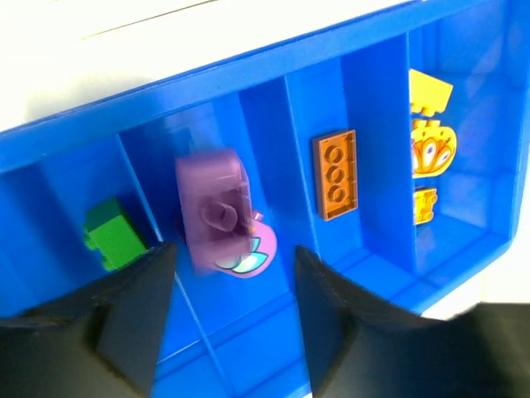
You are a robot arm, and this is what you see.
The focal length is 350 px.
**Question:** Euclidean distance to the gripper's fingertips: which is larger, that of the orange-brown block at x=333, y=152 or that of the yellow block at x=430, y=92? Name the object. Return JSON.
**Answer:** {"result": "yellow block"}

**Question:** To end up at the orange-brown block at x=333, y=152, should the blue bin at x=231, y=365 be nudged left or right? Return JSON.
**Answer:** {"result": "right"}

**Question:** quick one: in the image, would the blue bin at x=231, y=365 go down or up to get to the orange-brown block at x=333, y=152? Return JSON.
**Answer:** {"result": "up"}

